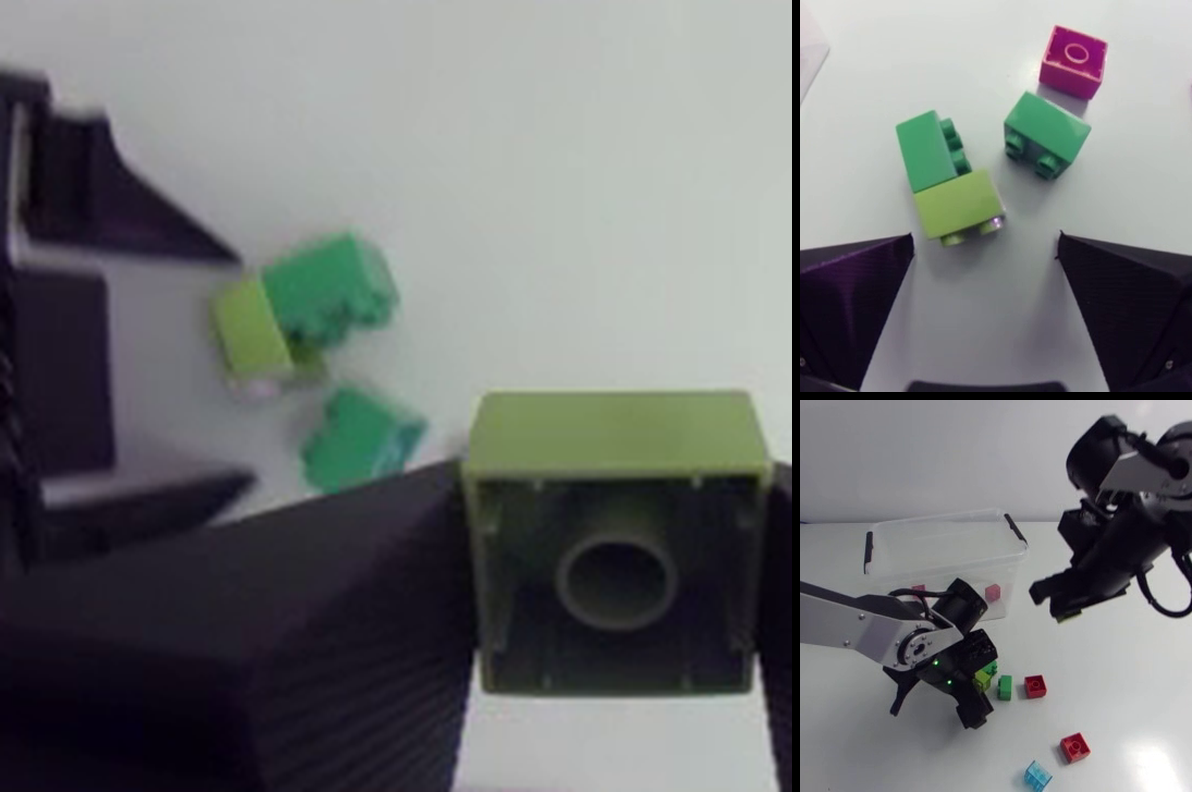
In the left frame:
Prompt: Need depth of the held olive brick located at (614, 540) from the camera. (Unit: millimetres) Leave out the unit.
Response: 89

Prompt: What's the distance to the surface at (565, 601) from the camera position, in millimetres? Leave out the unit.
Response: 92

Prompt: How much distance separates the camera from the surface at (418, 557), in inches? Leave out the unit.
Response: 3.1

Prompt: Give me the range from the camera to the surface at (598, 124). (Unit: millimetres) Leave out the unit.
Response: 282

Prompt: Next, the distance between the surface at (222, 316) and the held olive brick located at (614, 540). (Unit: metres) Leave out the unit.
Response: 0.211

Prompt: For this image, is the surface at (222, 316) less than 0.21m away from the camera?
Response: No.

